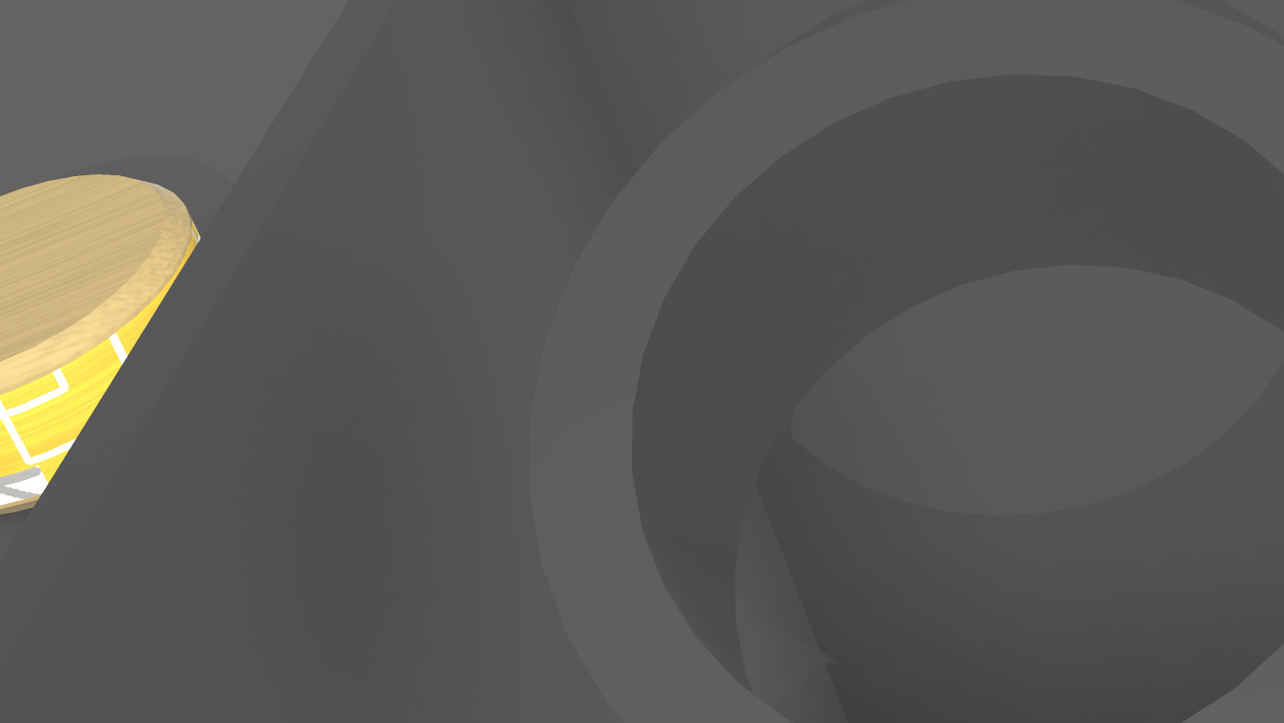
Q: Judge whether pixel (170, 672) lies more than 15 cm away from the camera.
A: yep
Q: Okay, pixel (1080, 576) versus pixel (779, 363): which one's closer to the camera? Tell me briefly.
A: Pixel (779, 363), by the look of it.
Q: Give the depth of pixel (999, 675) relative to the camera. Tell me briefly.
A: Around 50.3 cm.
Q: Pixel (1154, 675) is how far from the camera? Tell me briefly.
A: Around 49.5 cm.
